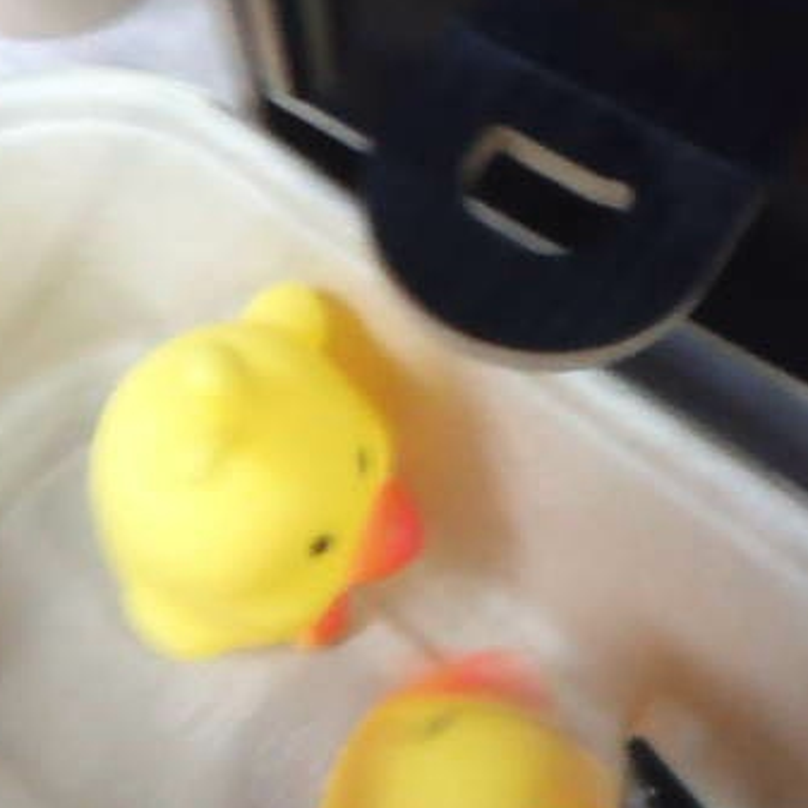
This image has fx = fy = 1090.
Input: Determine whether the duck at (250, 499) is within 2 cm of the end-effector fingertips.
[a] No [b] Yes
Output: a
